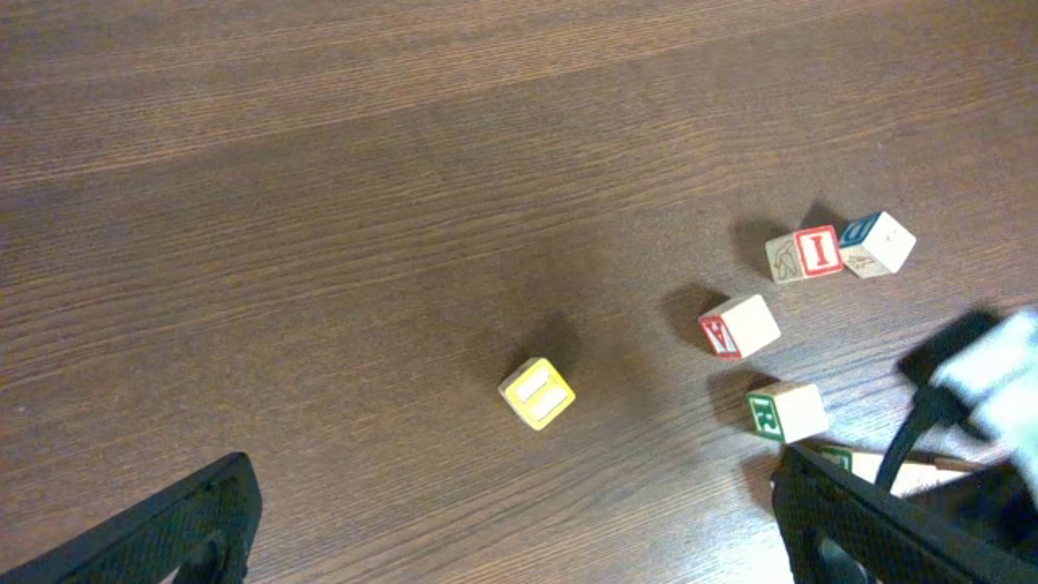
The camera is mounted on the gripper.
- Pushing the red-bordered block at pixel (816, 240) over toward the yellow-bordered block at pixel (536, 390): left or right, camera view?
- left
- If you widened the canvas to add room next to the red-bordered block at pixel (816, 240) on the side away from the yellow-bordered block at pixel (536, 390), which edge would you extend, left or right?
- right
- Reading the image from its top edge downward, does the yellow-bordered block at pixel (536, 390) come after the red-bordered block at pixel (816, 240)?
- yes
